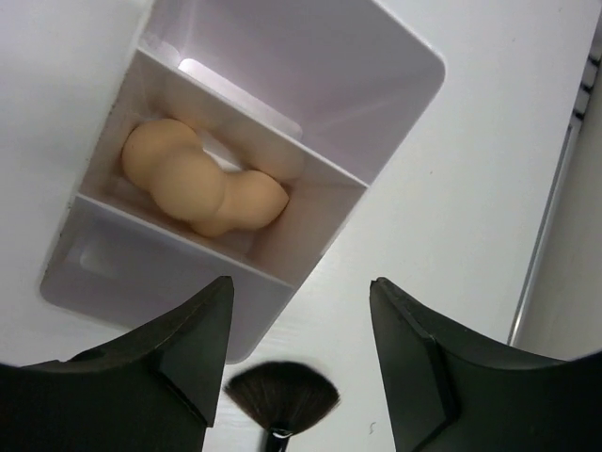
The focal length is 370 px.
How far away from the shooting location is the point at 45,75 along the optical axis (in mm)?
193

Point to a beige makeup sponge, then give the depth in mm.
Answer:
(193,184), 164 mm

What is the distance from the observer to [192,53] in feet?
0.692

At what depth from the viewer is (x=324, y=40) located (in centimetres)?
14.6

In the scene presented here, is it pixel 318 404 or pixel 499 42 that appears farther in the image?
pixel 499 42

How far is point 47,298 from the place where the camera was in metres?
0.146

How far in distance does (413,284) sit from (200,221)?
189mm

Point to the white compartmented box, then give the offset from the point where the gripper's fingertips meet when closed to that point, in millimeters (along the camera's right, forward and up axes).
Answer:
(381, 71), offset (32, -1, 85)

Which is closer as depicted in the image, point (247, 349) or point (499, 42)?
point (247, 349)

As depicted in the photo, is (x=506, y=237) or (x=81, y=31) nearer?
(x=81, y=31)

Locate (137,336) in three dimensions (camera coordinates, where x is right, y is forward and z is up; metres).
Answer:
(-0.040, 0.087, -0.025)

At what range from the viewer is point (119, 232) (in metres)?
0.210

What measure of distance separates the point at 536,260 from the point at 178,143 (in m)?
0.339

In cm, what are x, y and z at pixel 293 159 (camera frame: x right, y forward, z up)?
(-0.6, 15.6, 3.0)

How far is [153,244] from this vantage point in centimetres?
21.9

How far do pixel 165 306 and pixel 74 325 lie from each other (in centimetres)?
5.0

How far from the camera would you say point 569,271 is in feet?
1.205

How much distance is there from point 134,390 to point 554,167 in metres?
0.395

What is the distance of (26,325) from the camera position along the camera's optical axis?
0.200 meters
